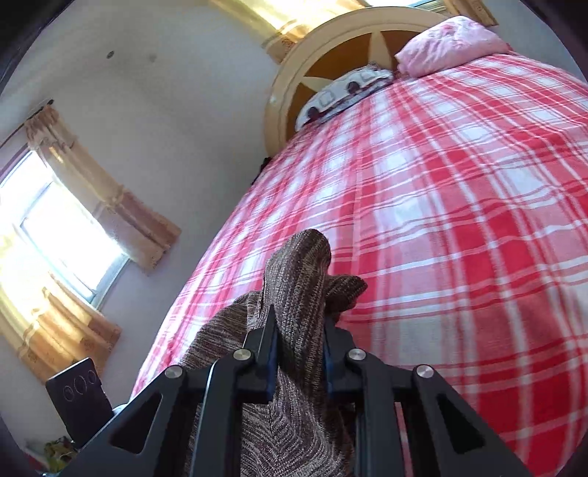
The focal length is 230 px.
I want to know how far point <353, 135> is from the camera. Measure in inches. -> 23.9
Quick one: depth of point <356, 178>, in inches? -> 15.8
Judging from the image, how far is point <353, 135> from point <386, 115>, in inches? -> 5.0
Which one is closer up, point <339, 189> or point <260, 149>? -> point <339, 189>
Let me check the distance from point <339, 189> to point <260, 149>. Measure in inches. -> 64.7
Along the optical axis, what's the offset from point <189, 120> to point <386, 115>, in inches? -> -45.9
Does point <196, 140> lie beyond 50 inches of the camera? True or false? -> true
